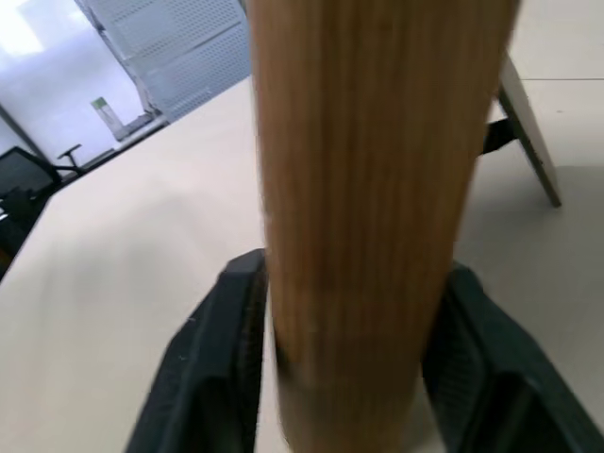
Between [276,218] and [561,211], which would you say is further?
[561,211]

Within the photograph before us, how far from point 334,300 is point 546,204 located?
0.109 m

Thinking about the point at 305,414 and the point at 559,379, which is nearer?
the point at 559,379

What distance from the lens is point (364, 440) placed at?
0.084 metres

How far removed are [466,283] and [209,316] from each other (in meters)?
0.048

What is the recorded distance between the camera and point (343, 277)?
0.060 meters

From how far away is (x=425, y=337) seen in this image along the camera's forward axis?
0.071m

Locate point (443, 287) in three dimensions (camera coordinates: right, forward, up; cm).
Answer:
(2.7, 6.8, -1.1)

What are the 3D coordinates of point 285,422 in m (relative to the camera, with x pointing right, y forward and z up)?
(-0.003, 0.091, -0.049)

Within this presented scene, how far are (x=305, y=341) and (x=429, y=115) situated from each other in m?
0.044

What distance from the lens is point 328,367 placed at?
0.232 feet

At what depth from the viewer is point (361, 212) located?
5.6cm

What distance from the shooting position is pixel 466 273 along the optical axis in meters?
0.072

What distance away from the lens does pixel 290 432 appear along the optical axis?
0.092 m

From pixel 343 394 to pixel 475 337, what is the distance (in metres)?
0.029

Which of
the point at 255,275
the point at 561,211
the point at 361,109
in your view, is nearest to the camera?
the point at 361,109

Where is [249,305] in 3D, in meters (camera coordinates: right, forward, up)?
(-0.009, 0.067, -0.014)

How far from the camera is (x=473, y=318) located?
0.206 ft

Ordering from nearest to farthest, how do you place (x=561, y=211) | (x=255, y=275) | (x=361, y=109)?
1. (x=361, y=109)
2. (x=255, y=275)
3. (x=561, y=211)

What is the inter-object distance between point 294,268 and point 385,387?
34 millimetres

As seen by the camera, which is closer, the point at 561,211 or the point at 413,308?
the point at 413,308

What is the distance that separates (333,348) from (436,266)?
0.077 feet

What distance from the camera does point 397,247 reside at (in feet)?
0.192
